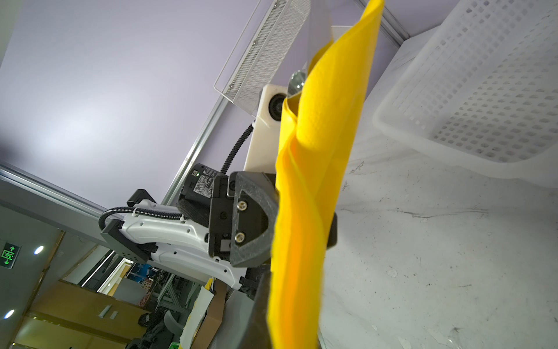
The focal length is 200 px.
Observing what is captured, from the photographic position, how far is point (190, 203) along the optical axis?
23.2cm

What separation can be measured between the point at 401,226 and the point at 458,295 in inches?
4.52

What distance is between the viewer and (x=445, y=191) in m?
0.305

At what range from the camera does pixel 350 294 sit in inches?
14.10

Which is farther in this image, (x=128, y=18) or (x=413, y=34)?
(x=413, y=34)

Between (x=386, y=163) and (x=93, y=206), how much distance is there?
2.962ft

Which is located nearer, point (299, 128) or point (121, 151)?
point (299, 128)

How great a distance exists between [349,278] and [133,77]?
749mm

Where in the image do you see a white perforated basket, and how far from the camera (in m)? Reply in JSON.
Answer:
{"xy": [483, 90], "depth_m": 0.326}

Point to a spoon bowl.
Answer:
(297,79)

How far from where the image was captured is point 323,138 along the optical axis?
7.5 centimetres

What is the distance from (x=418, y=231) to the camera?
1.023 ft

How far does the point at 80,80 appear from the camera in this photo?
56.4cm

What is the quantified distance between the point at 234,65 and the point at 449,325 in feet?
2.249

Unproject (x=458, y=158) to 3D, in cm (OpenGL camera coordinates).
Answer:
(19.7, 1.0, -21.1)

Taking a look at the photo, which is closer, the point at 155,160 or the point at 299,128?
the point at 299,128

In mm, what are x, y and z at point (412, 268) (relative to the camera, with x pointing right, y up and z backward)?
(206, -139, -292)

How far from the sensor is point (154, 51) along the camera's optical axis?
22.40 inches

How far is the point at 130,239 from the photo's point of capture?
35.8 cm
